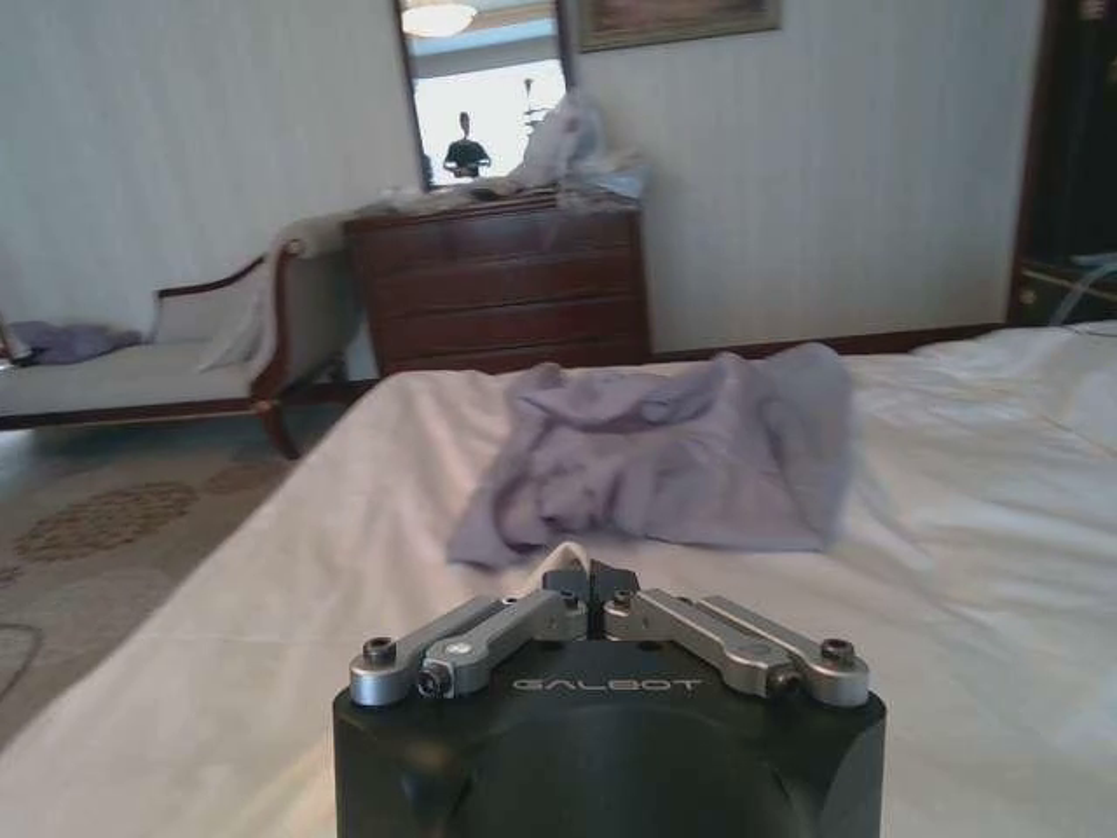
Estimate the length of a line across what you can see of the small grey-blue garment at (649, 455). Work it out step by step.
Actual size ~ 45.2 cm
Edges: (495, 463), (851, 445)
Size in pixels = sqrt((851 - 495)**2 + (463 - 445)**2) = 356 px
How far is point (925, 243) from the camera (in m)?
2.913
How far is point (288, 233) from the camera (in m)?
2.470
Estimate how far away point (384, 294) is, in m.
2.745
